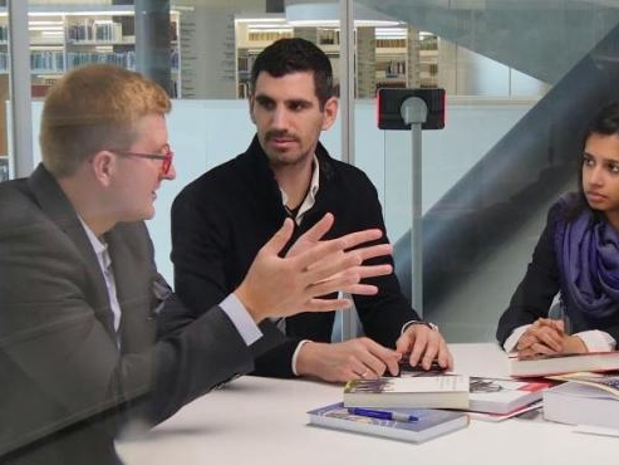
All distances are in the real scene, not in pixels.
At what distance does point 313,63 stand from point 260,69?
0.43ft

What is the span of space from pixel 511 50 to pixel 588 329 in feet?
6.69

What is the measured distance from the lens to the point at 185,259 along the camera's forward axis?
263 centimetres

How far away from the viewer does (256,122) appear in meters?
2.86

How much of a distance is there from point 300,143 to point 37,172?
3.06 feet

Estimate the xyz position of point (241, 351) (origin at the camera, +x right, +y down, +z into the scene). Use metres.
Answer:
(-0.10, 0.19, 1.84)

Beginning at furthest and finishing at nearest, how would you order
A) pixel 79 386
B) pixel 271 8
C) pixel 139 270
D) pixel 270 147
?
pixel 271 8, pixel 270 147, pixel 139 270, pixel 79 386

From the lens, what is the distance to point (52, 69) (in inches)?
131

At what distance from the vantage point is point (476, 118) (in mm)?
4732

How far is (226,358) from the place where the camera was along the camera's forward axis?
1844 millimetres

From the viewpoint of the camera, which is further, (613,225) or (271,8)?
(271,8)

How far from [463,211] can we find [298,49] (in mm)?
2113

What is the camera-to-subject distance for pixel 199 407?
6.60 feet

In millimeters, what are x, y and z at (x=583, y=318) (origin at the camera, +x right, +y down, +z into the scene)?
(700, 222, 2916)

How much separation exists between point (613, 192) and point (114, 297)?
4.39ft

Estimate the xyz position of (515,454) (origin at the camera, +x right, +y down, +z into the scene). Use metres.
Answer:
(0.30, 0.32, 1.66)

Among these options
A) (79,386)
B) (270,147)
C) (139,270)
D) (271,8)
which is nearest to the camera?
(79,386)

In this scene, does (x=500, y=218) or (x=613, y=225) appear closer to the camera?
(x=613, y=225)

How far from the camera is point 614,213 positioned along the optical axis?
2855mm

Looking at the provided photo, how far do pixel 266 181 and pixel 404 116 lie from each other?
1.89m

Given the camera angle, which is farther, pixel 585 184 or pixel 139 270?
pixel 585 184

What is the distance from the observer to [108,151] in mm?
2029

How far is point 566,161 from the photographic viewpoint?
4.72m
